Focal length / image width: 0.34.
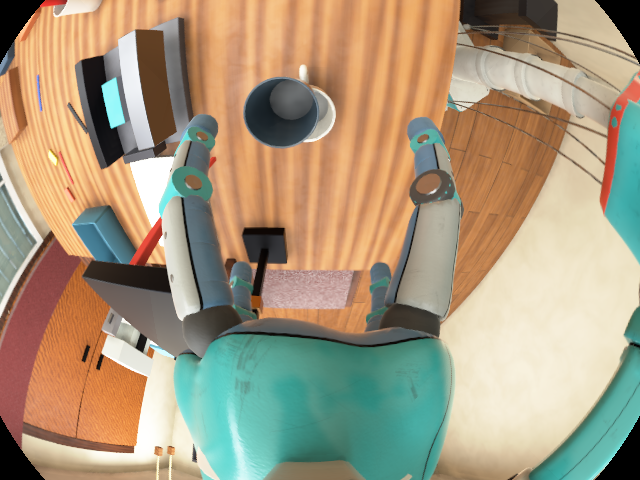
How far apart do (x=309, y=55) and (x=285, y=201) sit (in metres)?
0.321

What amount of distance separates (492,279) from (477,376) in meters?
1.295

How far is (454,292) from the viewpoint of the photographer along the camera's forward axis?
2.348 m

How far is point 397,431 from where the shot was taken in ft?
0.087

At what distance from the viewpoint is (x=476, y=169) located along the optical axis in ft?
4.015

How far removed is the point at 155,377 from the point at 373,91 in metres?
4.123

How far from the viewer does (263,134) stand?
213 millimetres

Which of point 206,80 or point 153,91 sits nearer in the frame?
point 153,91

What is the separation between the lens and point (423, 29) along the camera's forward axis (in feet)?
0.763

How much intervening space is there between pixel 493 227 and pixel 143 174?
2.376m

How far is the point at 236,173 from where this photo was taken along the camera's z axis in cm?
44.5

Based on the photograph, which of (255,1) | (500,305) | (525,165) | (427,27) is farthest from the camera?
(500,305)

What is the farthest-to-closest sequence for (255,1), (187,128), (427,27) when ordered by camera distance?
1. (427,27)
2. (255,1)
3. (187,128)

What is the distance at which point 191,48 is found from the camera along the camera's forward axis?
0.245 m

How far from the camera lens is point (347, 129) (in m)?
0.387

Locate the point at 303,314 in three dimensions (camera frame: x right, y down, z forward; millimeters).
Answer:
(-197, 890, 2522)

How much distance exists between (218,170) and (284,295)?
0.570 meters

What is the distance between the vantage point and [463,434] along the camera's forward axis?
1747 mm

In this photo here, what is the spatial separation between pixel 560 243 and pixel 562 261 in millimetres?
157

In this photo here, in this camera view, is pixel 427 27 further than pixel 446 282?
Yes

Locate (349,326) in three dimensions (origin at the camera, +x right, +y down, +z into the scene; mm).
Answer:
(400, 1172, 2810)

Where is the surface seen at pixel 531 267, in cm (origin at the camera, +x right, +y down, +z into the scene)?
(206.3, 26.8, 142.9)

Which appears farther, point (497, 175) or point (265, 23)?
point (497, 175)
